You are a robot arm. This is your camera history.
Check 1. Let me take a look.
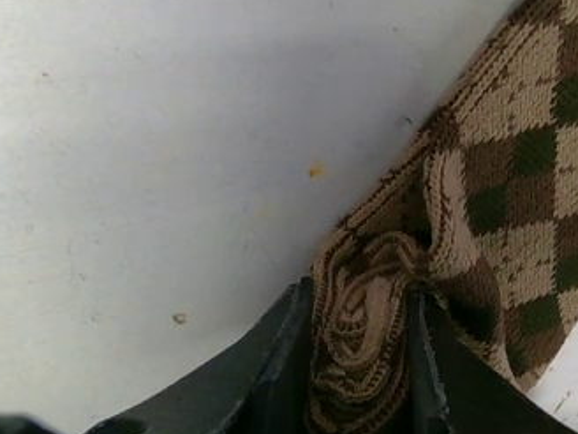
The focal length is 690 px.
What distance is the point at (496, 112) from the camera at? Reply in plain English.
The point at (496, 112) sits about 0.141 m away.
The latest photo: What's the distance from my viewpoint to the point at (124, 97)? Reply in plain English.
0.129 m from the camera.
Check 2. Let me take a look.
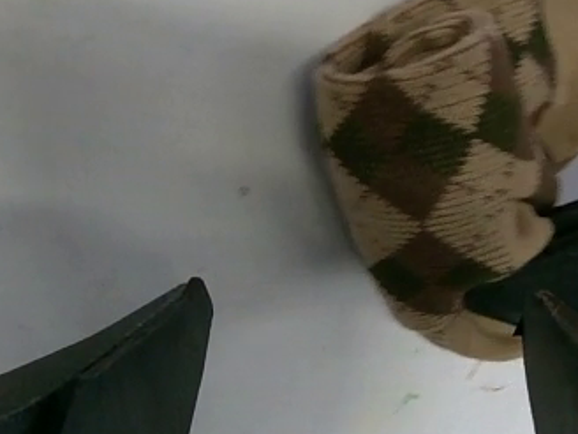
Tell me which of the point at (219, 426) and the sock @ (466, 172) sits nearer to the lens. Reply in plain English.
Looks like the sock @ (466, 172).
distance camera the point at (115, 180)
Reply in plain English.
It's about 0.167 m away.
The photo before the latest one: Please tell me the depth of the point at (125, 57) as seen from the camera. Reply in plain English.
0.126 m, roughly.
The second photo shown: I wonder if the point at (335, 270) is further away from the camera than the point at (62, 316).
Yes.
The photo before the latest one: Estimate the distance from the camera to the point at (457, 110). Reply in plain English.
Looks like 0.140 m.
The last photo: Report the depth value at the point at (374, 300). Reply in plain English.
I'd say 0.217 m.
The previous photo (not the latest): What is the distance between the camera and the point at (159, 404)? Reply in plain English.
That's 0.088 m.
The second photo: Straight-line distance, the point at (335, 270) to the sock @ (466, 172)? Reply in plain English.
Straight line: 0.062 m.
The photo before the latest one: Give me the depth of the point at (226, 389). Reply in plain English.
The camera is 0.092 m from the point at (226, 389).
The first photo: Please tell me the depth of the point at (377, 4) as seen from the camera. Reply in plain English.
It's roughly 0.131 m from the lens.
